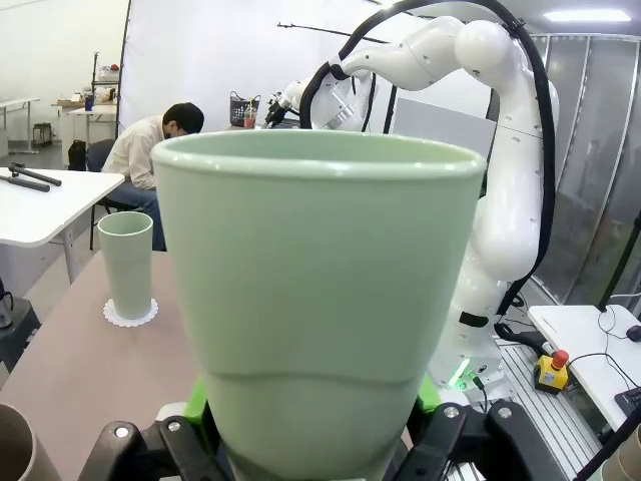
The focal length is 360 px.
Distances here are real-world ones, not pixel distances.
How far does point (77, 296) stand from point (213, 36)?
2.787 metres

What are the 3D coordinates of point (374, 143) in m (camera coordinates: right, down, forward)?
(0.016, -0.030, 0.104)

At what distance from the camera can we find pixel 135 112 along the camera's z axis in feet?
8.681

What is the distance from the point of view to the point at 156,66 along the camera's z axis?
255.8 centimetres

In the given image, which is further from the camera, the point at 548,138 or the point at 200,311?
the point at 548,138

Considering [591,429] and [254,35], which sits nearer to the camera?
[591,429]

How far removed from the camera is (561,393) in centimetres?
71.0

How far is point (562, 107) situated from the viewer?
8.928ft

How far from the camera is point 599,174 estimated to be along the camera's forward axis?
2.354m

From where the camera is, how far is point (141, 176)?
1.919 meters

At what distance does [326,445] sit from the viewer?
0.080 metres

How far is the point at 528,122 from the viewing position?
1.610ft

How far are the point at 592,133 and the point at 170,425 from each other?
3.466 metres

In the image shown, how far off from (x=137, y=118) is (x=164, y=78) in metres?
0.405

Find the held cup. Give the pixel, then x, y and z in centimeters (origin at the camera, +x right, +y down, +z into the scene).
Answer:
(315, 300), at (0.0, 0.9, 6.0)

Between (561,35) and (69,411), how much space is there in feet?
13.680

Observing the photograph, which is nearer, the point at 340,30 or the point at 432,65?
the point at 432,65

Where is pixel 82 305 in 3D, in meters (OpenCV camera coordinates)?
(-0.404, 0.105, 0.524)
